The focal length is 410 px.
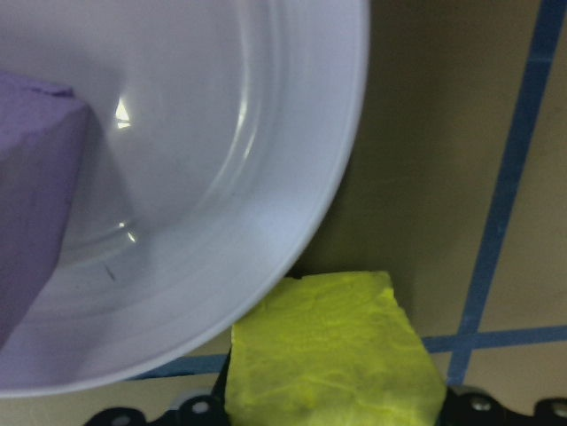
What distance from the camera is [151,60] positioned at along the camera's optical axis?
4.74 inches

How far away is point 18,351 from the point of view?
0.137 metres

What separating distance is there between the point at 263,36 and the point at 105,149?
0.060 metres

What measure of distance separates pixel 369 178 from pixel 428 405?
0.076 metres

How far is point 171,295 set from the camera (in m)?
0.143

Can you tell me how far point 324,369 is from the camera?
0.382ft

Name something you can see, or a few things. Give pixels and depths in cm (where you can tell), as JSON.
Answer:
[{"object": "purple block", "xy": [36, 177]}, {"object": "yellow block", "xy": [331, 355], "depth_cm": 12.1}]

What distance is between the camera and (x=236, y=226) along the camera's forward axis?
13.7 centimetres

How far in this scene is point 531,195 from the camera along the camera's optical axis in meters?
0.162

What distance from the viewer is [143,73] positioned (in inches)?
4.78

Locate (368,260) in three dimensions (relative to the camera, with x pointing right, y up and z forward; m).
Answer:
(0.032, -0.020, 0.164)

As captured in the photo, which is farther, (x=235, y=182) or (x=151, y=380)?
(x=151, y=380)

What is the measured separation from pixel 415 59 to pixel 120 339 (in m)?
0.137

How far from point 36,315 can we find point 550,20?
0.201 meters

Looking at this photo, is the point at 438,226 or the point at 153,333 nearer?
the point at 153,333

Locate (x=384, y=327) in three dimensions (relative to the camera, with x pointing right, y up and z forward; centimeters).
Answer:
(3.0, -3.7, 13.0)

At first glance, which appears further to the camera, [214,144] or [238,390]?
[214,144]

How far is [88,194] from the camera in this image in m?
0.134
